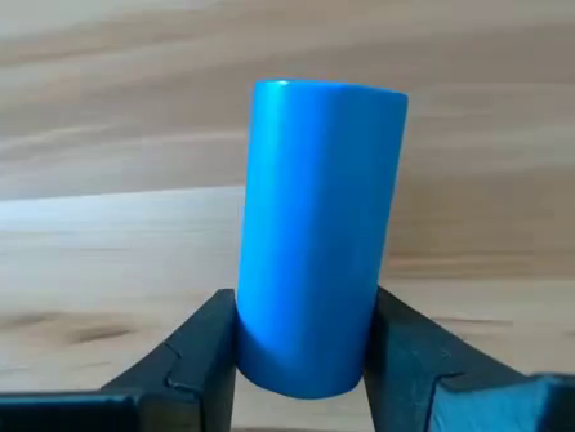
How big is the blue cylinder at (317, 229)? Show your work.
Physical span ~ 6.0 cm
Opposite edges: (303, 398), (331, 83)
Span in pixels = sqrt((331 - 303)**2 + (398 - 83)**2) = 316 px
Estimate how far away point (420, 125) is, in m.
0.11
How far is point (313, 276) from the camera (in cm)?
7.8
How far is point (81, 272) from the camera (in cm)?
14.4
